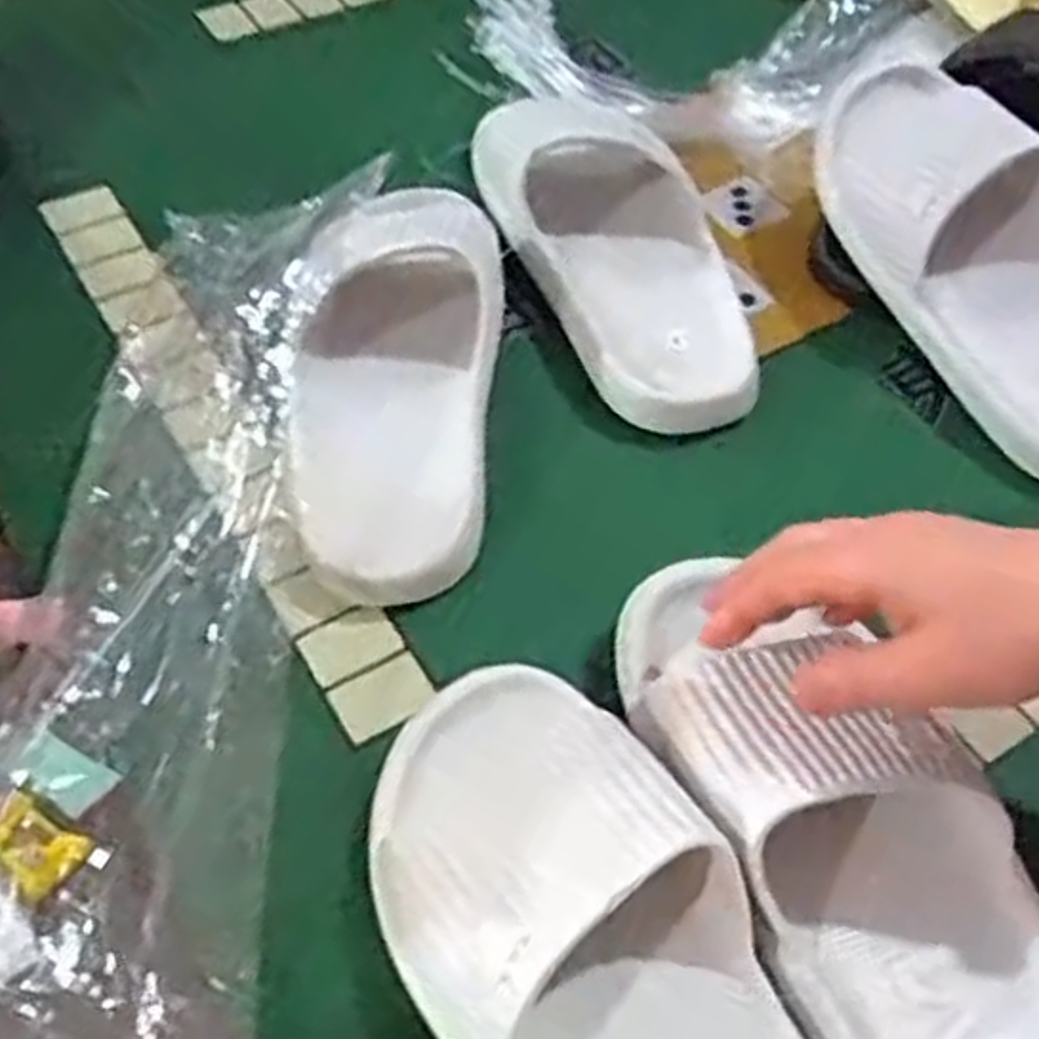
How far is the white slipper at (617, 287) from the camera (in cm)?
64.5
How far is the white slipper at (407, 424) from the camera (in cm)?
57.0
